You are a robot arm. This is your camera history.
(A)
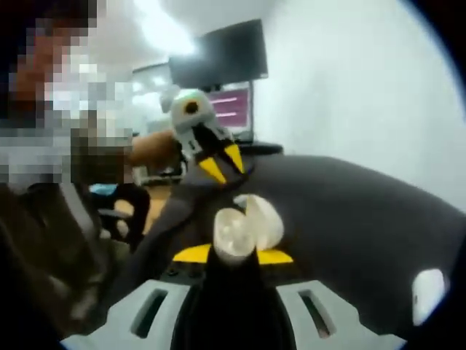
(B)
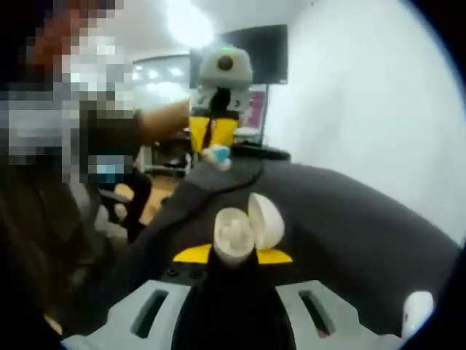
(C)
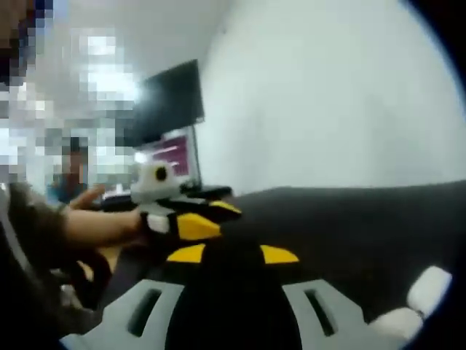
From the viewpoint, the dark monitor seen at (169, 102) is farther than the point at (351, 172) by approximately 23.0 centimetres.
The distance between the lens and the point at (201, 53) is 140.3 centimetres.
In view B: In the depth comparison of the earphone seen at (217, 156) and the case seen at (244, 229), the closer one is the case.
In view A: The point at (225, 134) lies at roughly 25.3 centimetres from the camera.
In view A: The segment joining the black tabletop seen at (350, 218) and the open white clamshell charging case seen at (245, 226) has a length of 15.7 centimetres.
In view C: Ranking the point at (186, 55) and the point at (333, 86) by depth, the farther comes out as the point at (186, 55).
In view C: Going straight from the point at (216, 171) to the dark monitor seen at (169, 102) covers 101.0 centimetres.
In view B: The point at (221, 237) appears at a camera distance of 9.7 centimetres.
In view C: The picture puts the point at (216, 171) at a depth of 161.6 centimetres.
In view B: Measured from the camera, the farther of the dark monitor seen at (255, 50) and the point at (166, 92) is the point at (166, 92).
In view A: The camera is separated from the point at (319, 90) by 70.1 centimetres.
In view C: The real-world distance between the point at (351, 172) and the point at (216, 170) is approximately 133.7 centimetres.
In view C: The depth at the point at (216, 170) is 162.6 centimetres.
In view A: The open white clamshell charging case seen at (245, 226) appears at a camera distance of 10.9 centimetres.
